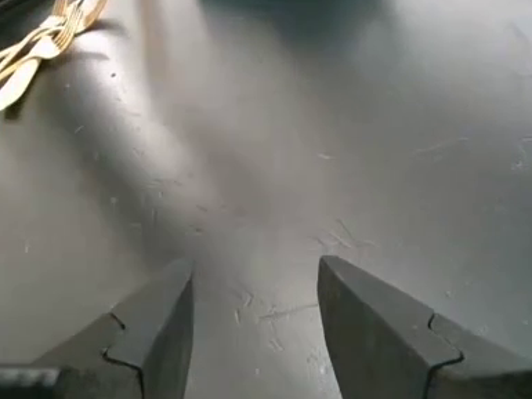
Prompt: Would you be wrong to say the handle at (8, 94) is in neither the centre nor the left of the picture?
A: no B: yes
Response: B

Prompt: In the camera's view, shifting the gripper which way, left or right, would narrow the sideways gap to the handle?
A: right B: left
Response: B

